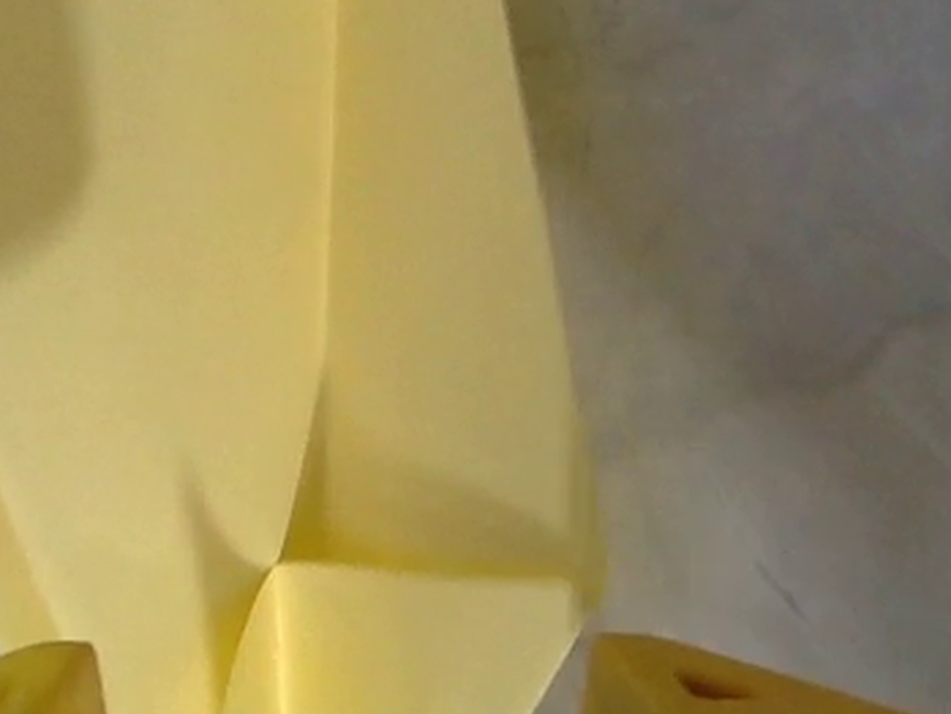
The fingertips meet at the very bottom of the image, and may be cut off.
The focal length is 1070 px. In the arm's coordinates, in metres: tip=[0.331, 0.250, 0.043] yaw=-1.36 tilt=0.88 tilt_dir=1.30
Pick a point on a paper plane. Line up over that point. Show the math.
Paper plane: pixel (200, 265)
Going straight down, the gripper lands at: (539, 610)
Offset right in the picture ≈ -0.031 m
Offset up in the picture ≈ 0.036 m
Picture right, in the arm's axes = (cos(yaw), sin(yaw)) = (cos(-1.36), sin(-1.36)) = (0.209, -0.978)
Picture up, in the arm's axes = (-sin(yaw), cos(yaw)) = (0.978, 0.209)
Move = offset right × picture right + offset up × picture up = -0.031 × (0.209, -0.978) + 0.036 × (0.978, 0.209) = (0.029, 0.038) m
New position = tip + move = (0.331, 0.250) + (0.029, 0.038) = (0.360, 0.288) m
Distance to move = √(0.029² + 0.038²) = 0.048 m
Lined up before the move (within 0.02 m)? 0.048 ≥ 0.02, so no
